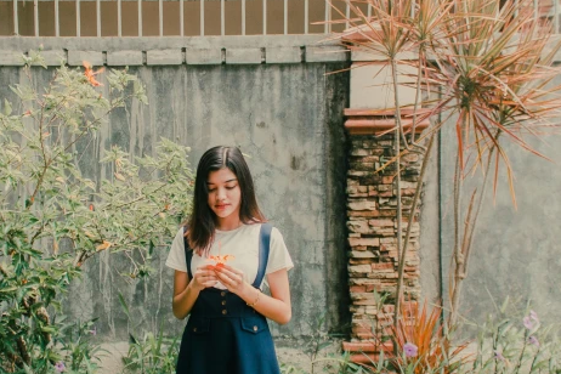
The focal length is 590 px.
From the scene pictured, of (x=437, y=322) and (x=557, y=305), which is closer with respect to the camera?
(x=437, y=322)

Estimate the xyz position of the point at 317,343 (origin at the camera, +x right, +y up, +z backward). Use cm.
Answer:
(25, -107, -402)

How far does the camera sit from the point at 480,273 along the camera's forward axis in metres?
4.22

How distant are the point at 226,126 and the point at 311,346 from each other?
1625 mm

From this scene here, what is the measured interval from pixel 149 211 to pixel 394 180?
5.42 feet

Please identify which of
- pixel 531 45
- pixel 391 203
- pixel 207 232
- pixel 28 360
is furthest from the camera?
pixel 391 203

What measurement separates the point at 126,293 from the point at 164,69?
61.8 inches

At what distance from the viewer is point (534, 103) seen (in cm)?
334

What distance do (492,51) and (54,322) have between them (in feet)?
9.21

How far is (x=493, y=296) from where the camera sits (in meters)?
4.22

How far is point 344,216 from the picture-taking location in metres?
4.05

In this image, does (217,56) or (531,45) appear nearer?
(531,45)

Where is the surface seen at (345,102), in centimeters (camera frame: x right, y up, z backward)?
(44, 57, -407)

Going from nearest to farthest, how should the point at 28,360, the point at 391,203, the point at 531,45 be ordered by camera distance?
the point at 28,360 < the point at 531,45 < the point at 391,203

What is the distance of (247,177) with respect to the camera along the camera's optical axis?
2399mm

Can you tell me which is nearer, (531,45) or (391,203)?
(531,45)

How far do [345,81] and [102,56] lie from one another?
167cm

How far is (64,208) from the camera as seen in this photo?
271 cm

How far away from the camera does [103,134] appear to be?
13.1 feet

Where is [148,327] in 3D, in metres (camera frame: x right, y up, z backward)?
(-0.91, -0.97, -3.97)

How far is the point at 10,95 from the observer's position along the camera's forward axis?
155 inches

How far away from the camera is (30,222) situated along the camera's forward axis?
260cm

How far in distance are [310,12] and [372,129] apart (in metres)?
5.80
